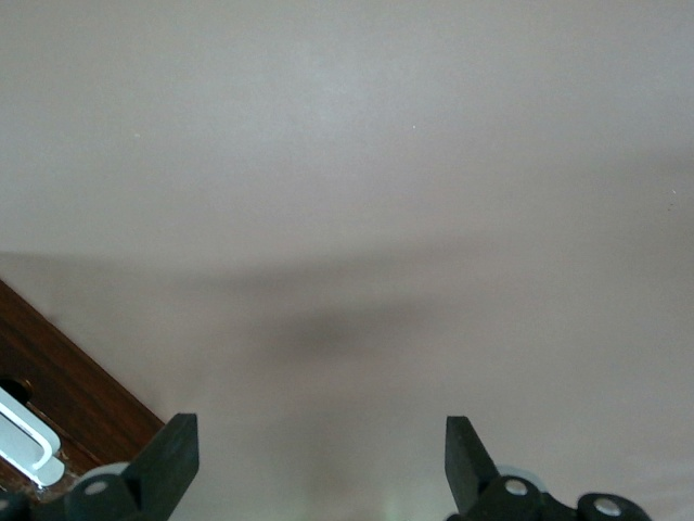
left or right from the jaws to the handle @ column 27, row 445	Left.
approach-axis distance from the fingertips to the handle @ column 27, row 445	23 centimetres.
